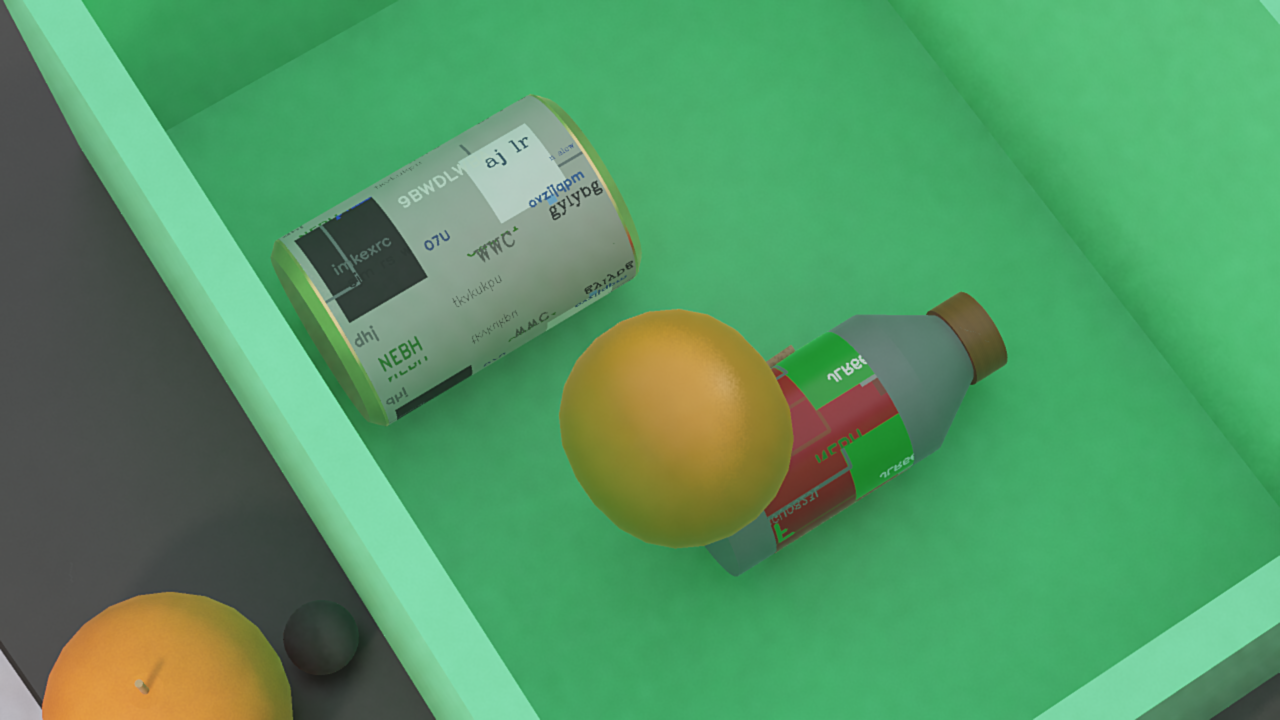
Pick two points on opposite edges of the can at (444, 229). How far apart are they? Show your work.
Actual size ≈ 7.2 cm
Edges: (406, 165), (515, 348)
Size in the image = √((515 - 406)² + (348 - 165)²) = 213 px
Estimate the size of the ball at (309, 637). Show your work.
Actual size ≈ 2.5 cm
Edges: (283, 637), (358, 637)
Size in the image = 358 - 283 = 75 px
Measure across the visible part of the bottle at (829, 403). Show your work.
Actual size ≈ 5.4 cm
Edges: (796, 350), (881, 485)
Size in the image = √((881 - 796)² + (485 - 350)²) = 160 px
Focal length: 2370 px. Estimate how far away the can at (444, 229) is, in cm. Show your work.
Depth = focal length · actual size / size in the image = 2370 · 7.2 / 213 = 80.1 cm
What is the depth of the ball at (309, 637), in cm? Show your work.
Depth = focal length · actual size / size in the image = 2370 · 2.5 / 75 = 79.0 cm
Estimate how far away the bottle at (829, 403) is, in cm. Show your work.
Depth = focal length · actual size / size in the image = 2370 · 5.4 / 160 = 80.0 cm
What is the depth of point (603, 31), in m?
0.89
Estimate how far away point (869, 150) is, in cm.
87.6
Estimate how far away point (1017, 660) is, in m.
0.81
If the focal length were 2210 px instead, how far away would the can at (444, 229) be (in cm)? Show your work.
Depth = focal length · actual size / size in the image = 2210 · 7.2 / 213 = 74.7 cm
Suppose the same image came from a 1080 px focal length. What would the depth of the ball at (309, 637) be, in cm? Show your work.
Depth = focal length · actual size / size in the image = 1080 · 2.5 / 75 = 36.0 cm
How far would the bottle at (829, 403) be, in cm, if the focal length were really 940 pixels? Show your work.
Depth = focal length · actual size / size in the image = 940 · 5.4 / 160 = 31.7 cm
